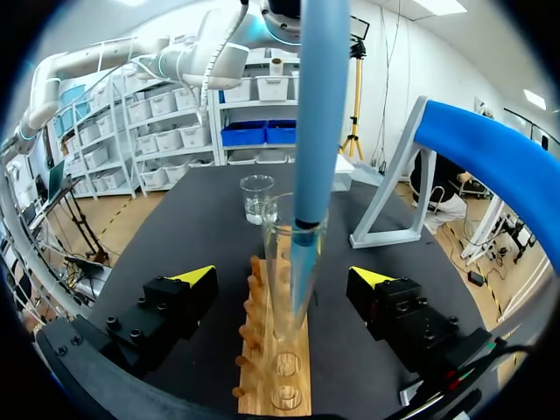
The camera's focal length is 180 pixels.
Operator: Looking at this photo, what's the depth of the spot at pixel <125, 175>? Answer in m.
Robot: 1.74
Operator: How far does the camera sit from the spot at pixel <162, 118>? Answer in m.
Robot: 1.48
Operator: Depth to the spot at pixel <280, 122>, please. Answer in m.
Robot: 2.05
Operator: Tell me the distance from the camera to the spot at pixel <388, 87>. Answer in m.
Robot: 1.80
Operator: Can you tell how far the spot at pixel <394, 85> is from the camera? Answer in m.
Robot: 1.77
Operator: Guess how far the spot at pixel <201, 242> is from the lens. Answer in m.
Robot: 0.32
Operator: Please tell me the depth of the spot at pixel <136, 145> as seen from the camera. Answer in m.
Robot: 1.87
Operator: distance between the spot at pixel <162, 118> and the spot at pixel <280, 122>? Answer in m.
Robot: 1.36
